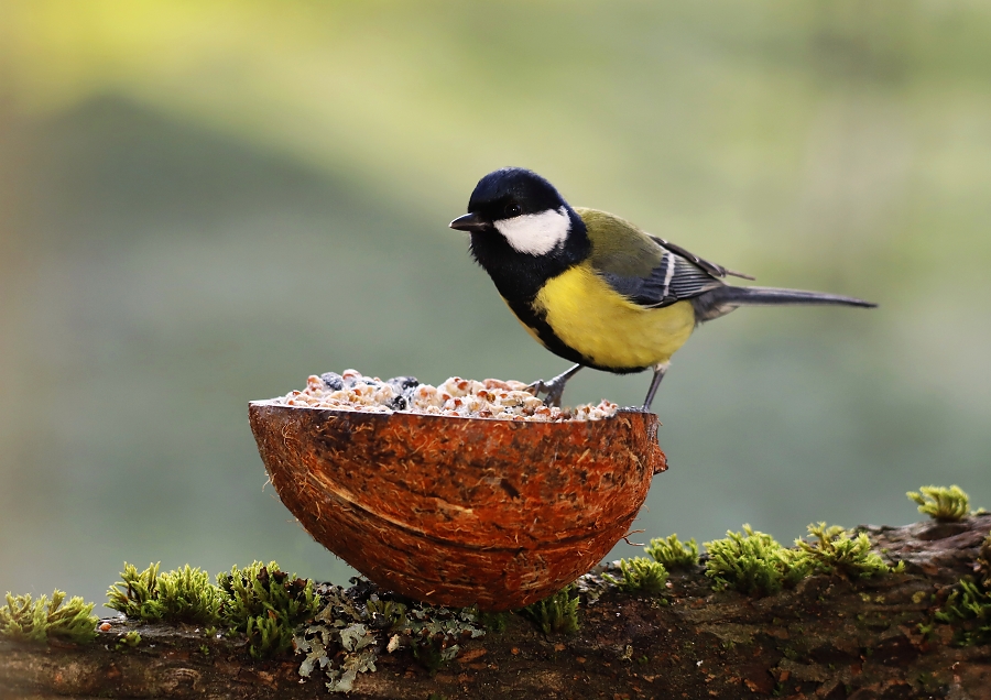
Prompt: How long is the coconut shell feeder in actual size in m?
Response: 0.100 metres

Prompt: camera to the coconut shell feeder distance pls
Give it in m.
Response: 0.314 metres

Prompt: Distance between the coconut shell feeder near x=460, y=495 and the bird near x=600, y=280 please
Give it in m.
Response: 0.122 metres

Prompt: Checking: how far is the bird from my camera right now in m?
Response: 0.408 metres

